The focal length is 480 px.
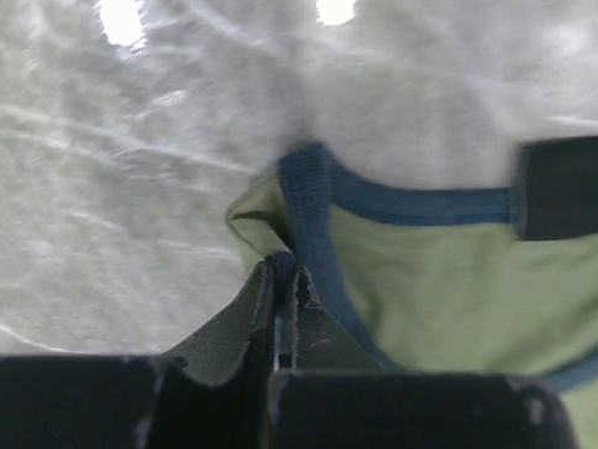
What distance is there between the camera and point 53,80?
156 mm

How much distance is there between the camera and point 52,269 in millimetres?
191

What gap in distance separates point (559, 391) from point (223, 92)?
0.218m

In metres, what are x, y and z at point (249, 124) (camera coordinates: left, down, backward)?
(0.017, -0.035, -0.167)

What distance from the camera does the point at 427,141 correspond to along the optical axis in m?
0.174

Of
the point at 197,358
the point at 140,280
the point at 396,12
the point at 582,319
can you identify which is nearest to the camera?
the point at 197,358

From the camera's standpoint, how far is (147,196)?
0.178m

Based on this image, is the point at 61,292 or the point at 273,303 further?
the point at 61,292

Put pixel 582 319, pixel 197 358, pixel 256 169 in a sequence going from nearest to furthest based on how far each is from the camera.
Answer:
pixel 197 358 → pixel 256 169 → pixel 582 319

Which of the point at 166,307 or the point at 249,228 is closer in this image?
the point at 249,228

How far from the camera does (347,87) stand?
0.162 m

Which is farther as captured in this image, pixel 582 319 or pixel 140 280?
pixel 582 319

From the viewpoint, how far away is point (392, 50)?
157mm

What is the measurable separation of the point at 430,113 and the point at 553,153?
5.1 centimetres

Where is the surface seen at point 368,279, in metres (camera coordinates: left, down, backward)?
(-0.029, 0.023, -0.204)

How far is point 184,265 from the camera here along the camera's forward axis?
194mm

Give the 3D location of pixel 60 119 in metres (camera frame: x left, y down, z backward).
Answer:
(0.081, -0.036, -0.162)

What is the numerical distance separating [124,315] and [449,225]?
0.461ft

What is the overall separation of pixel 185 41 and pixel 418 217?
10.7 cm

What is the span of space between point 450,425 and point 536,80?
165 millimetres

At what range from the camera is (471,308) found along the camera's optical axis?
21.6cm

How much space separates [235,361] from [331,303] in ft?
0.404

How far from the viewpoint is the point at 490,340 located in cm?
22.5
